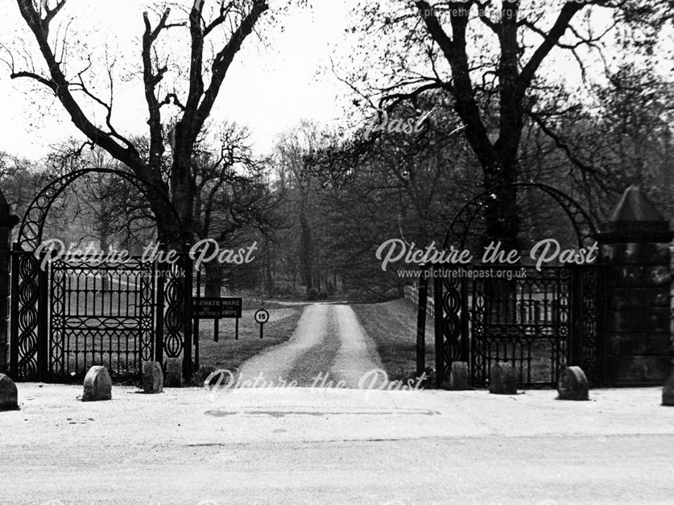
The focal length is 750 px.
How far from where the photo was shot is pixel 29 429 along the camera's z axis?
9.77 m

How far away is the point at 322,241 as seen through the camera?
56.5 meters

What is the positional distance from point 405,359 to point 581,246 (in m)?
8.54

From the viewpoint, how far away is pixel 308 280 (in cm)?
6800

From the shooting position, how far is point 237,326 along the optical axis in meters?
26.5

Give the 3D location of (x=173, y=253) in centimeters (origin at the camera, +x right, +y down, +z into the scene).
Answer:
(-315, 2, 1440)

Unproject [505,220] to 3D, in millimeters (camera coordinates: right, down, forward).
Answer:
(4548, -859, 20433)

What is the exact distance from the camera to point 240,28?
25653 millimetres

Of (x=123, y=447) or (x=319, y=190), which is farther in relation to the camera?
(x=319, y=190)

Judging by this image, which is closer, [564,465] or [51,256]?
[564,465]

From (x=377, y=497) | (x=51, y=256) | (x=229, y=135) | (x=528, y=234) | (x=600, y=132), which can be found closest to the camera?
(x=377, y=497)

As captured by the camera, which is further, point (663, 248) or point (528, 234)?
point (528, 234)

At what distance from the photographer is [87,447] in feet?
28.8

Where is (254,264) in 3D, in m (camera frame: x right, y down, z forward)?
(-5.42, 0.77, 49.40)

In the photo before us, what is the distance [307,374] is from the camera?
59.4 feet

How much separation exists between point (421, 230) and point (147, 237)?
64.8 feet

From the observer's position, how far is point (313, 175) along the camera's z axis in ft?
79.0

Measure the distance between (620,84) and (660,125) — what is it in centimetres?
1235

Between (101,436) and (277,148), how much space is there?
63893mm

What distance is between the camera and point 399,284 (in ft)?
164

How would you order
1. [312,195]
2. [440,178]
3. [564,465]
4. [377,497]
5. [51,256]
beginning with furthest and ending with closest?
[312,195] → [440,178] → [51,256] → [564,465] → [377,497]

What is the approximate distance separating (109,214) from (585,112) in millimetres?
17999

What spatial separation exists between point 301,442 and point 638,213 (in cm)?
827
